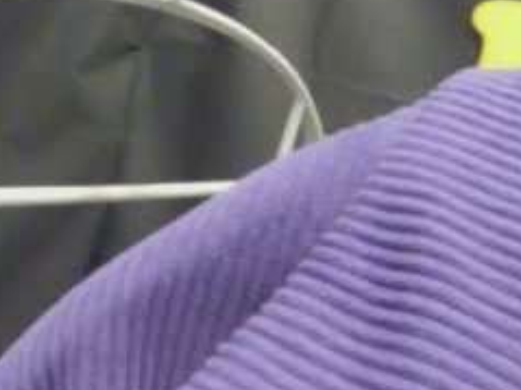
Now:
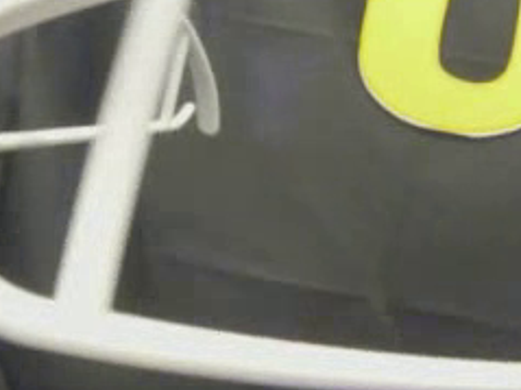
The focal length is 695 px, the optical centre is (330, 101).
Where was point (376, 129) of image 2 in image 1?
hidden
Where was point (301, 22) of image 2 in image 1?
[409, 93]
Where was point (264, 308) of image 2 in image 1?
hidden
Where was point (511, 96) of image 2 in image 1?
out of view
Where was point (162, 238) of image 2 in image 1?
hidden
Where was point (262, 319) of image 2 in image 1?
hidden
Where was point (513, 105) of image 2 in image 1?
out of view
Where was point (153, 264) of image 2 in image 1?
hidden
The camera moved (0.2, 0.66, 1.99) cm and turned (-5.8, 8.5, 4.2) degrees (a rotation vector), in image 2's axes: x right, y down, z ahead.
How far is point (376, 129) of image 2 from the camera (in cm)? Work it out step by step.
Match in image 1: hidden, so can't triangulate
Estimated depth ≈ 102.1 cm
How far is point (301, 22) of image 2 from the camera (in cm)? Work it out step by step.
Match in image 1: (409, 93)
Lens distortion: too large to triangulate
Estimated depth ≈ 106.4 cm
